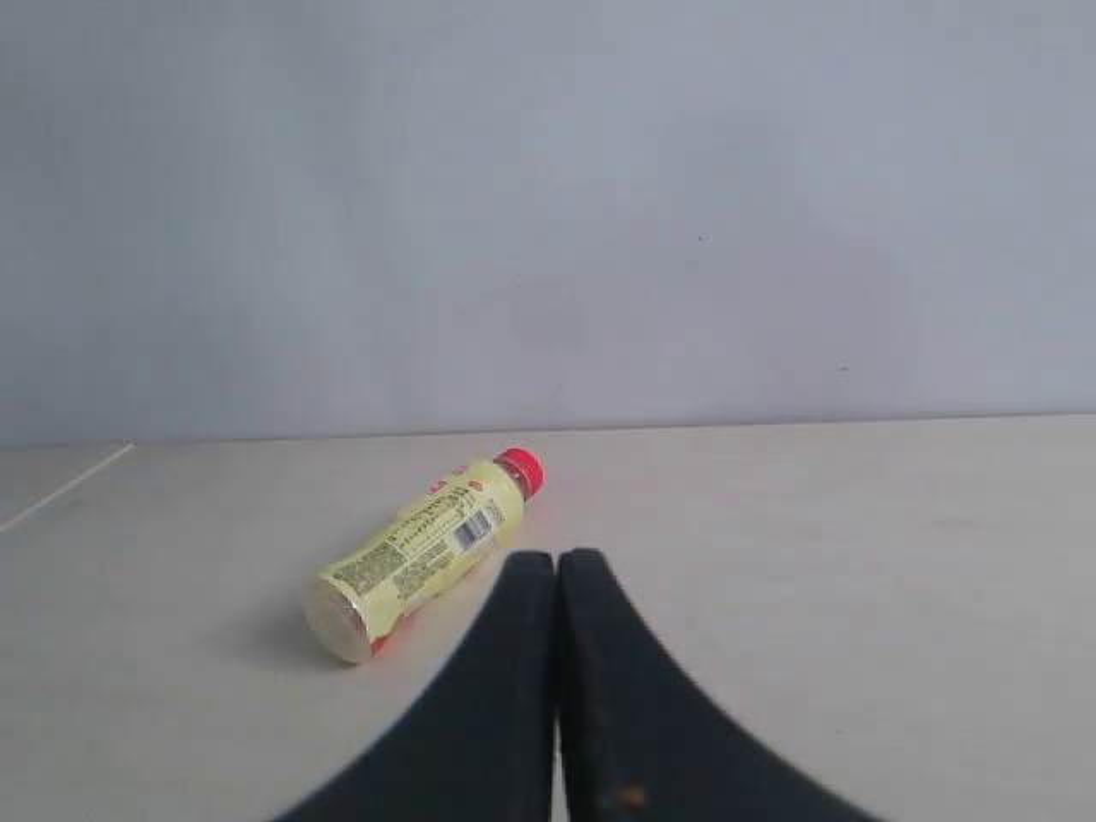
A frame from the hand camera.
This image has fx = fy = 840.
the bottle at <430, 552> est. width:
0.06 m
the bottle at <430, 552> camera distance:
0.56 m
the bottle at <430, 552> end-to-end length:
0.20 m
